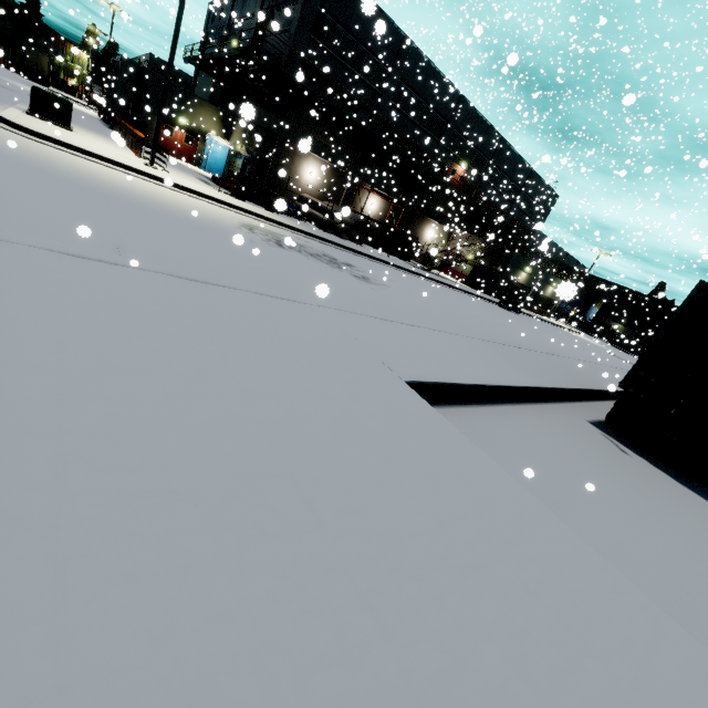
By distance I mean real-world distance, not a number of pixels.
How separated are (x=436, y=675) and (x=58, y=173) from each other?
12098 millimetres

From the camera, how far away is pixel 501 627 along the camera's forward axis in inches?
82.1

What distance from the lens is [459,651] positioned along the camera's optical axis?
73.0 inches

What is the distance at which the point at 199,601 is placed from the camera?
1569mm

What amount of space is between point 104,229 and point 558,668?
8.24 meters

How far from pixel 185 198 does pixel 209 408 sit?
13.5 m

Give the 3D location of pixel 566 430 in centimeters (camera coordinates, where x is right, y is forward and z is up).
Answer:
(466, 775, -168)

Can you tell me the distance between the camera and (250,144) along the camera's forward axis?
27.5 metres

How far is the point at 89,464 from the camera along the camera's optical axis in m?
1.94

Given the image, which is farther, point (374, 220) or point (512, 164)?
point (512, 164)

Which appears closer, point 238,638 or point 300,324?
point 238,638

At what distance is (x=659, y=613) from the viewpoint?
278 cm

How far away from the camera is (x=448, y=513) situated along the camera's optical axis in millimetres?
2816

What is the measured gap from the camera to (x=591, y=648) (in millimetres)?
2219

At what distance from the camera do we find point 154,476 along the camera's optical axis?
203cm

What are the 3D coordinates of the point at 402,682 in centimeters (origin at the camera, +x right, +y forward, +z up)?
(22, 162, -150)

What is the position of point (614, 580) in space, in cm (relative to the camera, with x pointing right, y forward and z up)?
(216, 294, -188)

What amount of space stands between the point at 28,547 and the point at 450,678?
6.58ft

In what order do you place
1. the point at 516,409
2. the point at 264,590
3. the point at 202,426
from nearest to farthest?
the point at 264,590
the point at 202,426
the point at 516,409

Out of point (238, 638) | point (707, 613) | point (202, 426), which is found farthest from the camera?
point (707, 613)

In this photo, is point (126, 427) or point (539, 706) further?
point (126, 427)

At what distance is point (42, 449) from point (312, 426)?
1794 millimetres

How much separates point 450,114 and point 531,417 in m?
35.0
